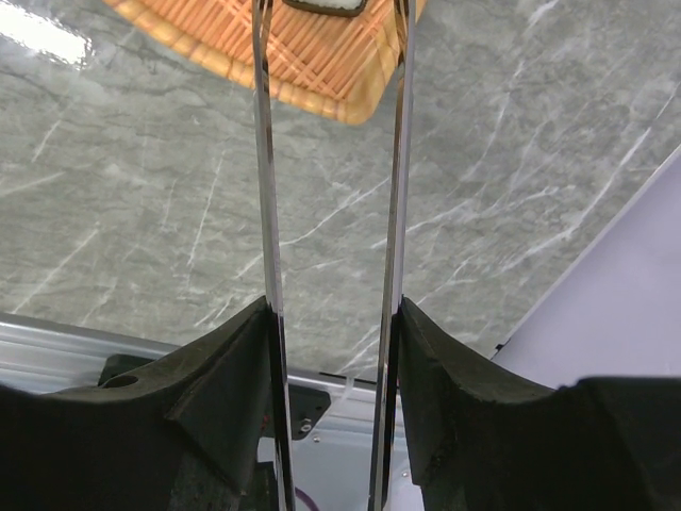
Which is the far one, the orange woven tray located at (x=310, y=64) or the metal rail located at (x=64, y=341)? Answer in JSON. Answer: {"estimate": "metal rail"}
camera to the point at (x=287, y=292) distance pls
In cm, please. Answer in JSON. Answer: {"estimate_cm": 32.6}
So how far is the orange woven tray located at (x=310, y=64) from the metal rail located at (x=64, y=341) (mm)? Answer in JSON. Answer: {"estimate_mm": 265}
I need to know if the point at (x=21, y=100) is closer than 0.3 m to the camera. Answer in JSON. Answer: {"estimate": true}
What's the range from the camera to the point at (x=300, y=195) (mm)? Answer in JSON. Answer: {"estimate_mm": 281}
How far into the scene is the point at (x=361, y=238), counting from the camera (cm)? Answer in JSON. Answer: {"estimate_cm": 31.2}
